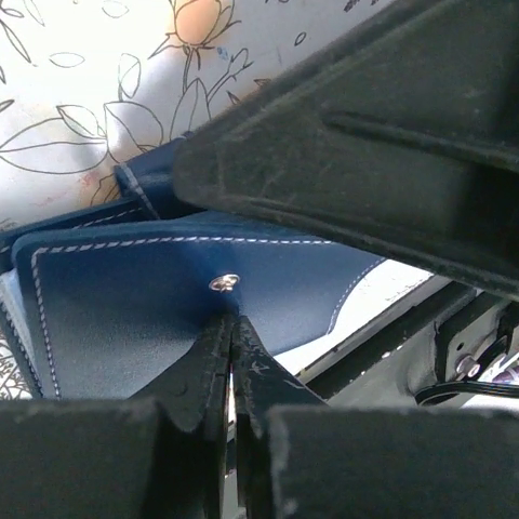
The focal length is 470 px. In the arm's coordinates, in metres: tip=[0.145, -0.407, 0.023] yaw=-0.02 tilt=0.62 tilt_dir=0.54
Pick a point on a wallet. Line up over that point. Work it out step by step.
Wallet: at (107, 280)
Spot straight below the gripper: (207, 299)
Gap right in the image ≈ -0.037 m
Gap up in the image ≈ 0.029 m
Image right, in the arm's axes = (cos(yaw), sin(yaw)) = (cos(-0.02), sin(-0.02)) = (1.000, -0.020)
Image up, in the arm's axes = (-sin(yaw), cos(yaw)) = (0.020, 1.000)
Move = gap right × image right + gap up × image up = -0.037 × (1.000, -0.020) + 0.029 × (0.020, 1.000) = (-0.036, 0.030) m
Target = tip + move = (0.145, -0.407) + (-0.036, 0.030) = (0.109, -0.377) m
Length of the move = √((-0.036)² + 0.030²) = 0.047 m
Lined up to begin with (within 0.02 m)? 0.047 ≥ 0.02, so no
